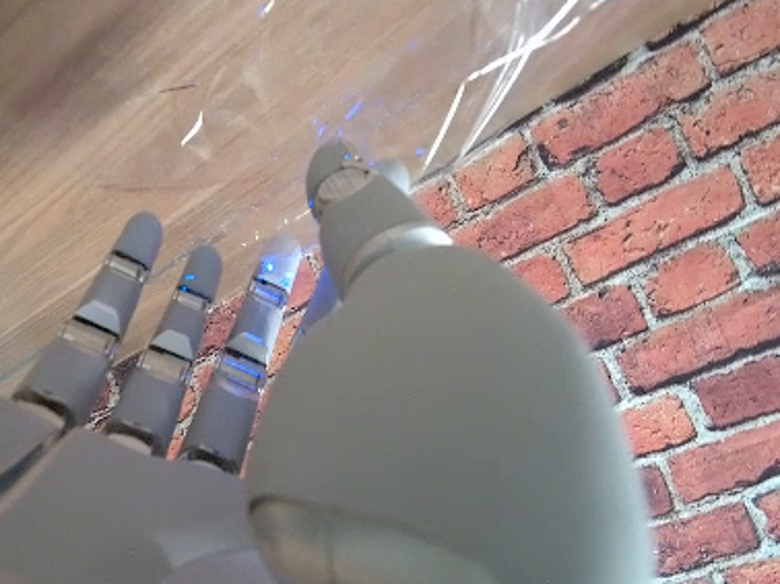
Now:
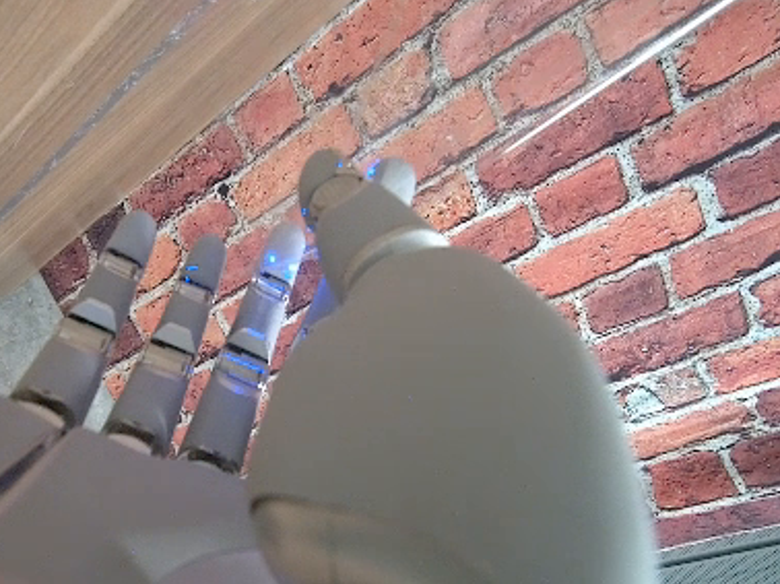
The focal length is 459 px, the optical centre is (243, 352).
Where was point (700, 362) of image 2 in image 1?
[716, 572]
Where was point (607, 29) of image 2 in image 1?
[582, 258]
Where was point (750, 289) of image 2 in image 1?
[753, 502]
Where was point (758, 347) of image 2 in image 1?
[773, 564]
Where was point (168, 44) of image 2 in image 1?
[216, 234]
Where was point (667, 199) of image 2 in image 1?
[655, 403]
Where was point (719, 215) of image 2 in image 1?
[707, 424]
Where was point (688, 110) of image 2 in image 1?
[661, 328]
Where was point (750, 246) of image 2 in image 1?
[743, 458]
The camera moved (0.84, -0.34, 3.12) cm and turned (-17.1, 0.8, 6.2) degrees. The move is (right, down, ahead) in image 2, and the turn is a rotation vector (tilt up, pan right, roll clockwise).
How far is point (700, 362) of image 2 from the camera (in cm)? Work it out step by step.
In image 1: (716, 572)
Lens distortion: small, but non-square pixels can throw off triangulation
Depth ≈ 57.0 cm
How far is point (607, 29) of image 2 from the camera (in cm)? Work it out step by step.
In image 1: (582, 258)
Lens distortion: small, but non-square pixels can throw off triangulation
Depth ≈ 47.8 cm
